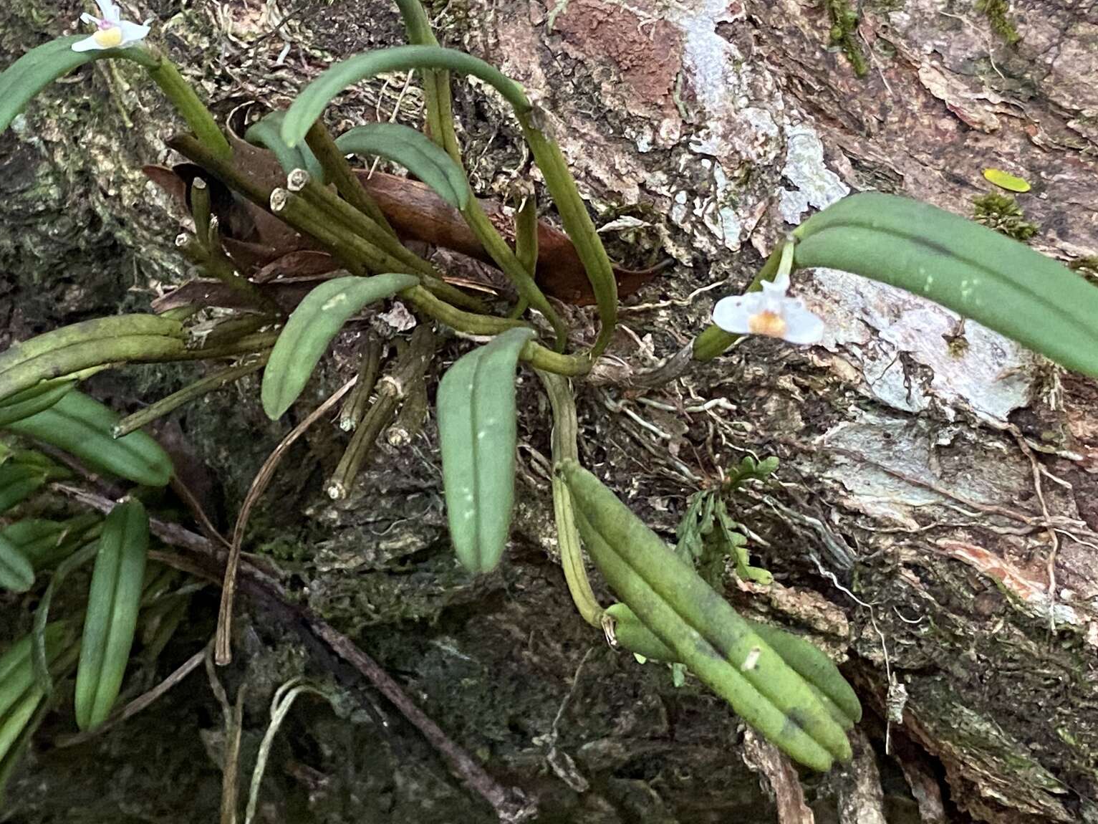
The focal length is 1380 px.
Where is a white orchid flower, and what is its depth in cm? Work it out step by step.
Pixel: (769, 314)
Edge pixels: (715, 305), (825, 325)
Apparent size = √((825 - 715)² + (325 - 305)²) = 112 px
Physical size ≈ 1.4 cm
Distance = focal length × physical size / apparent size = 1380 × 1.4 / 112 = 17.2 cm
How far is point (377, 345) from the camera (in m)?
0.24
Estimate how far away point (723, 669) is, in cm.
17.5
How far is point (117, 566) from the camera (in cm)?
25.4
